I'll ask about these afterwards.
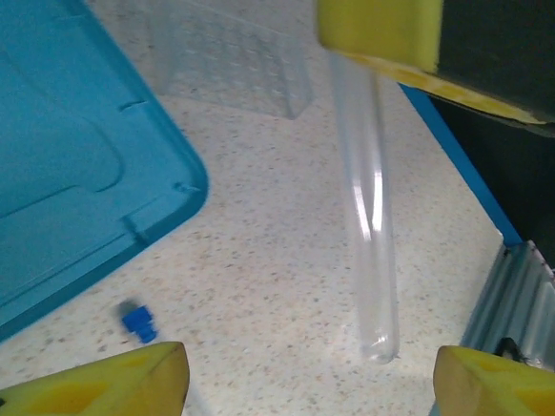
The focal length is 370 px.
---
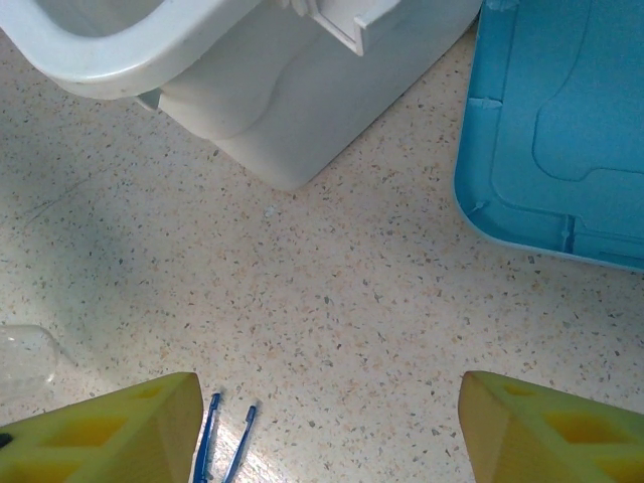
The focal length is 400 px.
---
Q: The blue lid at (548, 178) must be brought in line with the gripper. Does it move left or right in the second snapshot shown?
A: left
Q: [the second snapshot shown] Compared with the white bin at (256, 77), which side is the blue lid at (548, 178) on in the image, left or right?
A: right
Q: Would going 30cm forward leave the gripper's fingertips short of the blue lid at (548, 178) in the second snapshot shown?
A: No
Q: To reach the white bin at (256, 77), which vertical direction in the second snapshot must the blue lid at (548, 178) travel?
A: up
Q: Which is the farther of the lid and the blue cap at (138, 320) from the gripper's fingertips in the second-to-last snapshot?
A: lid
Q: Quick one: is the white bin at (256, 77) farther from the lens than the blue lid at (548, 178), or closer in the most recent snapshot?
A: closer
